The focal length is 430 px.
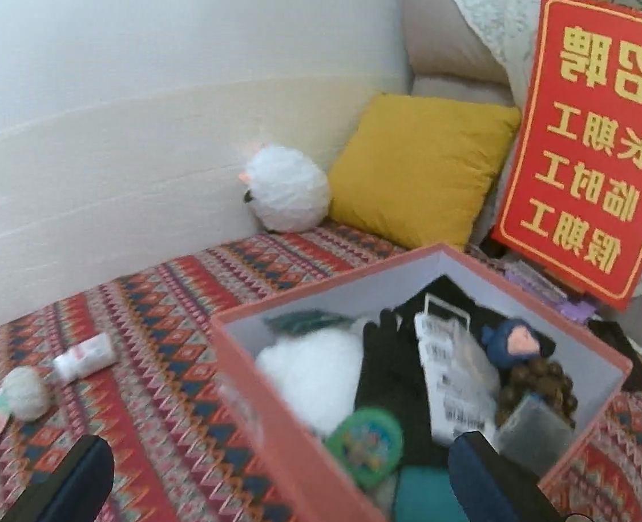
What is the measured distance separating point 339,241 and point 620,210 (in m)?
0.534

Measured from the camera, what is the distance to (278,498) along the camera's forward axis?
0.354 m

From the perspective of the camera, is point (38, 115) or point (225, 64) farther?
point (225, 64)

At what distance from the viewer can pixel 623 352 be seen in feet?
1.827

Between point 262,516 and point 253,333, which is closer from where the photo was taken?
point 262,516

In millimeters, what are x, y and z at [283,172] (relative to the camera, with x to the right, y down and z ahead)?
(-70, -173, 804)

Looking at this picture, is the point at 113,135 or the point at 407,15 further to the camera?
the point at 407,15

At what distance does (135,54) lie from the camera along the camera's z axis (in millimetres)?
627

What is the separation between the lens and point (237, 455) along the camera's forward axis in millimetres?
398

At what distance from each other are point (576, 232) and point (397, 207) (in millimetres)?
344

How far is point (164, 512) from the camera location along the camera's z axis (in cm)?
32.5

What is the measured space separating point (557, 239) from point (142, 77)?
78.9cm

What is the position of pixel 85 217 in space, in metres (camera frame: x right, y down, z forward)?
(-0.418, -0.087, 0.671)

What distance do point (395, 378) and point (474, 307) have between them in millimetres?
144

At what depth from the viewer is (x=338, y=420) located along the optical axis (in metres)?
0.318

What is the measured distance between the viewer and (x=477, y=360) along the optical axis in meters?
0.368

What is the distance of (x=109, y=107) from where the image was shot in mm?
633

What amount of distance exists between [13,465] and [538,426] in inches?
21.19

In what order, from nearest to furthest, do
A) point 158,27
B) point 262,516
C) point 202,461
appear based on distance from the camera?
point 262,516 → point 202,461 → point 158,27

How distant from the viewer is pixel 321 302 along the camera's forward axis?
18.22 inches

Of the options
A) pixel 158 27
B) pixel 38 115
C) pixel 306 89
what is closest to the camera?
pixel 38 115

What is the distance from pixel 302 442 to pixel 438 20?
890mm

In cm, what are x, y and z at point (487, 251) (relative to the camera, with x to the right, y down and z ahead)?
(34.4, -2.6, 82.3)
